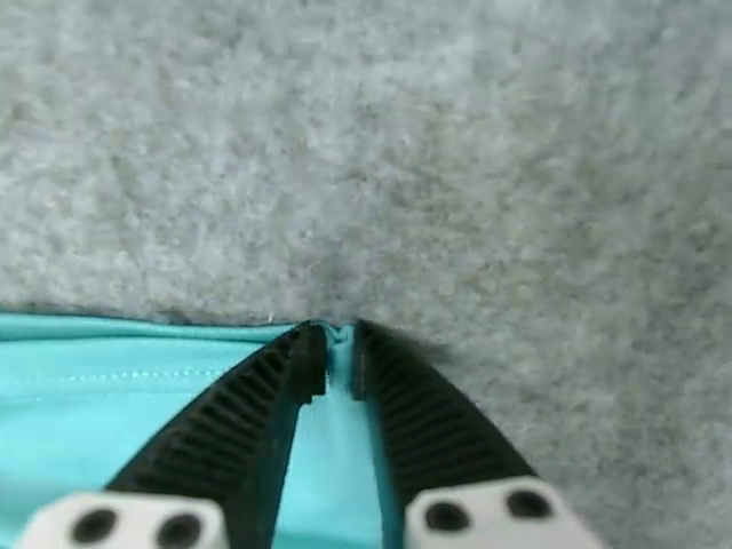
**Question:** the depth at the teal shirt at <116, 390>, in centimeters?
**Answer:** approximately 13.5 cm

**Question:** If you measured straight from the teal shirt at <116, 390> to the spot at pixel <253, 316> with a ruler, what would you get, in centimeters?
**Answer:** approximately 4.2 cm

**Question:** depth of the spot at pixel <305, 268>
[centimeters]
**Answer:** approximately 12.2 cm

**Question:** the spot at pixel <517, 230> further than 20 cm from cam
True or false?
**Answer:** false

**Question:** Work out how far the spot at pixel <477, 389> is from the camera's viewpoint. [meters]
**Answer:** approximately 0.130 m

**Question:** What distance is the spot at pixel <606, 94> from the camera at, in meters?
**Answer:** approximately 0.099 m

